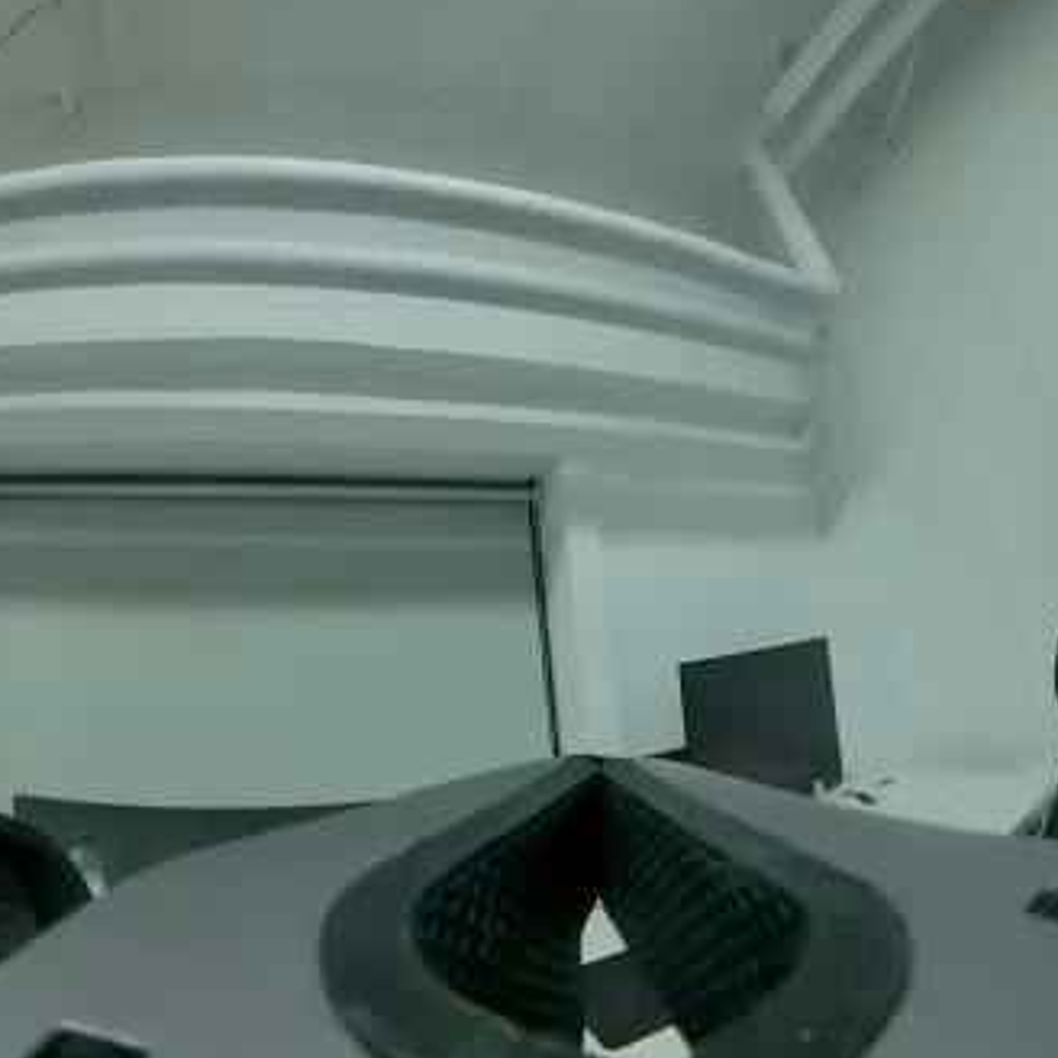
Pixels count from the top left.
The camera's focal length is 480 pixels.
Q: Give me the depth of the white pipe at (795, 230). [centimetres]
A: From the viewpoint of this photo, the white pipe at (795, 230) is 120.2 centimeters away.
